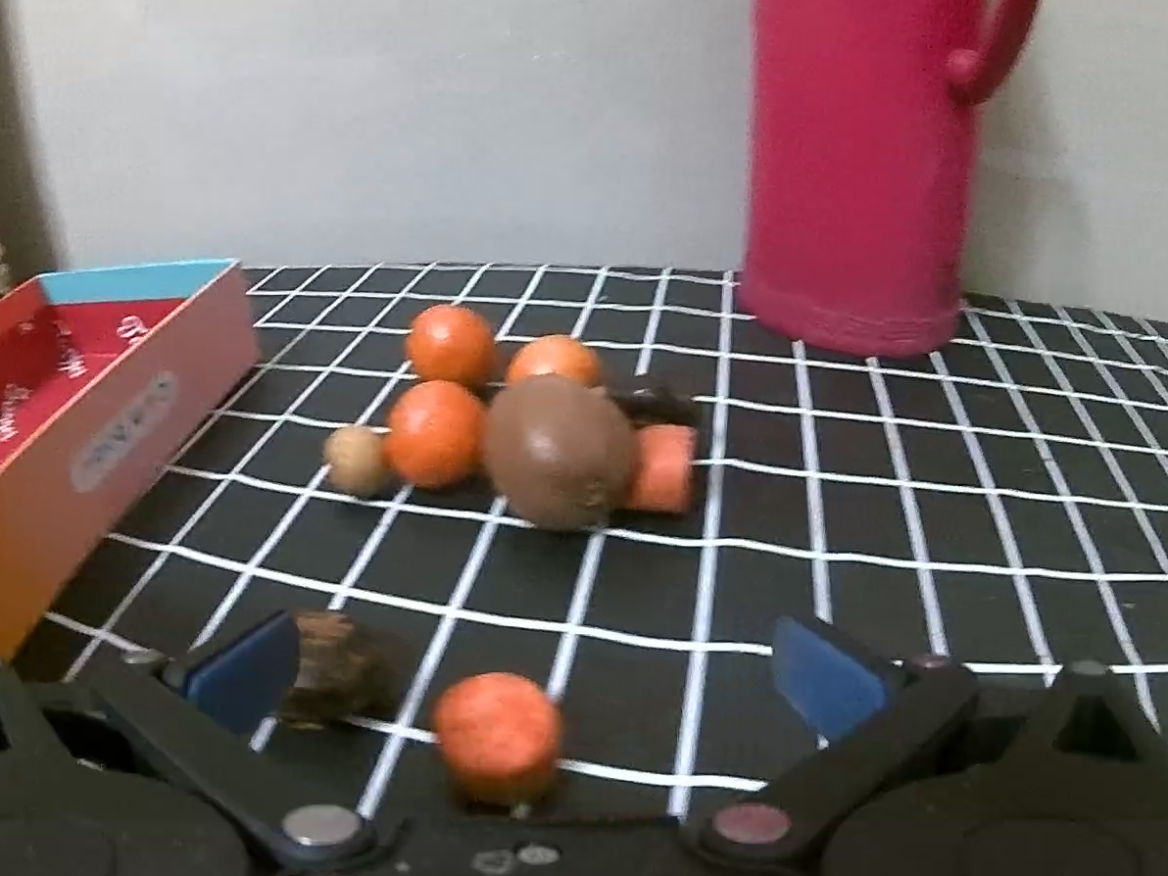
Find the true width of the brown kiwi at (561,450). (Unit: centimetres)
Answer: 5.5
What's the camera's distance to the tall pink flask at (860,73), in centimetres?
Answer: 28.2
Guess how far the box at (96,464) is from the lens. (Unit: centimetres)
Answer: 25.3
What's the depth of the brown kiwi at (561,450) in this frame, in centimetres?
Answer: 23.7
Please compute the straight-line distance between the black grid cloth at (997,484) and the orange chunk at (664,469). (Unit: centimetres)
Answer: 15.0
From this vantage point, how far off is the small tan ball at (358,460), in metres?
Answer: 0.269
